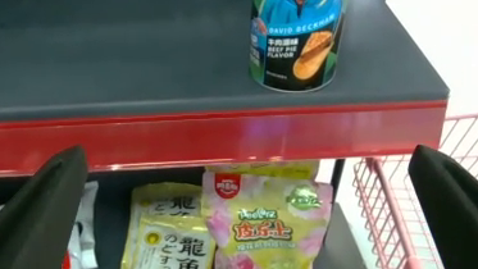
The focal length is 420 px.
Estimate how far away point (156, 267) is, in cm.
67.8
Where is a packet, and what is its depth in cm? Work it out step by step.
Location: (264, 211)
Edge pixels: (210, 232), (321, 242)
Size in pixels = √((321 − 210)² + (242 − 232)²) = 111 px
Physical size ≈ 15.6 cm
Depth = focal length × physical size / size in pixels = 420 × 15.6 / 111 = 59.0 cm
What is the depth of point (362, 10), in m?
0.394
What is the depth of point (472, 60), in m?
2.023
